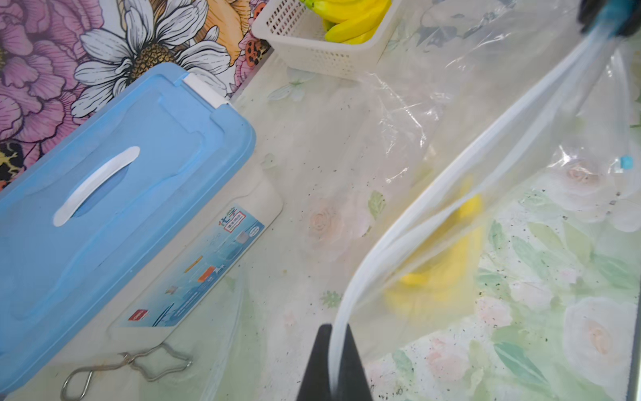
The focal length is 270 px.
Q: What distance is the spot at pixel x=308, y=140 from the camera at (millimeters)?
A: Around 504 mm.
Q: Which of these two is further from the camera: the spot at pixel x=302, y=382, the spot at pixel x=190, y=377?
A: The spot at pixel x=190, y=377 is further.
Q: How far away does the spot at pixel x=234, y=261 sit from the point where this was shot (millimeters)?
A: I'd say 427 mm.
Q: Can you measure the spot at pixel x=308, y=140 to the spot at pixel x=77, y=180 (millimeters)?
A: roughly 324 mm
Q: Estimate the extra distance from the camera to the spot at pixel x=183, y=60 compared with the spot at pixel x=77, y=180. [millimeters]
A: 186 mm farther.
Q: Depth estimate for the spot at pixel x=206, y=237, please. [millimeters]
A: It's roughly 347 mm from the lens.
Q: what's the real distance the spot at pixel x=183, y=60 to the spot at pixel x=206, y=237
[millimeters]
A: My estimate is 371 mm.
